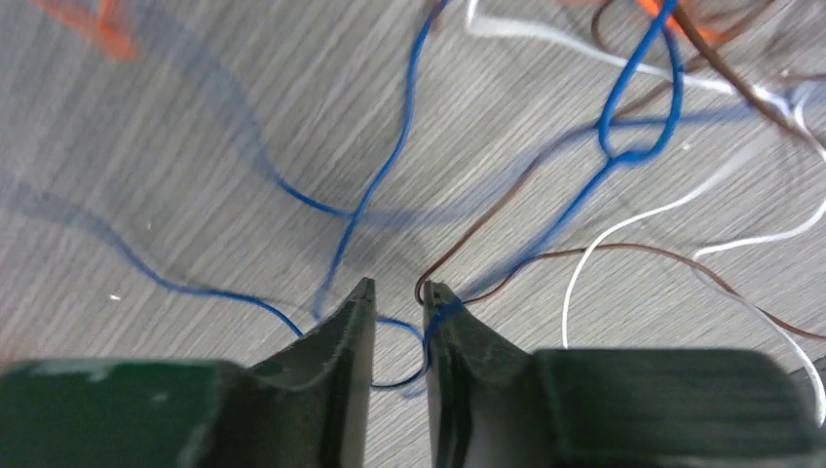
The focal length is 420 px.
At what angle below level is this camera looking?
56°
